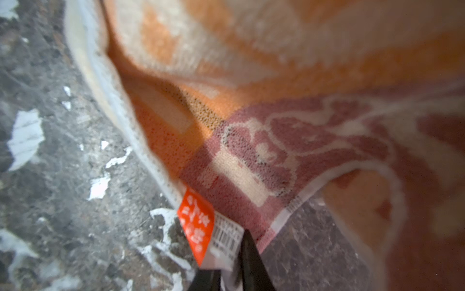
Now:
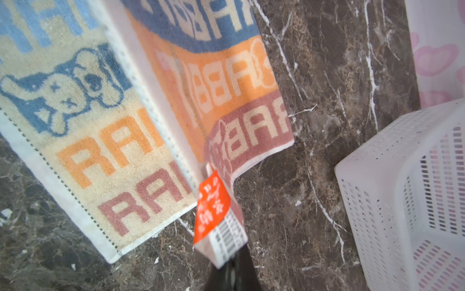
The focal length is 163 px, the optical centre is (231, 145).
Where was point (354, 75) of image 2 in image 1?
out of view
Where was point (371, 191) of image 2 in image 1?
out of view
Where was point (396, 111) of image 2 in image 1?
out of view
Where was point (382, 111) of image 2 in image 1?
out of view
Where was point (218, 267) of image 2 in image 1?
on the gripper
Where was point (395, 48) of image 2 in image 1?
out of view
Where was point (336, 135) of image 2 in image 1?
out of view
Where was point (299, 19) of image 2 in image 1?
out of view
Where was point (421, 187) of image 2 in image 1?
out of view
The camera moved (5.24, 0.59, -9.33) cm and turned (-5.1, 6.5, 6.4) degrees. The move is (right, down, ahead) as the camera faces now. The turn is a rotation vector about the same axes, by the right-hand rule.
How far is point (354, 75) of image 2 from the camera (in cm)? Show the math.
Match in image 1: out of view, so can't triangulate
Depth by eye: about 27.0 cm
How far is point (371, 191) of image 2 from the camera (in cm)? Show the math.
Match in image 1: out of view, so can't triangulate
Depth by eye: about 20.6 cm
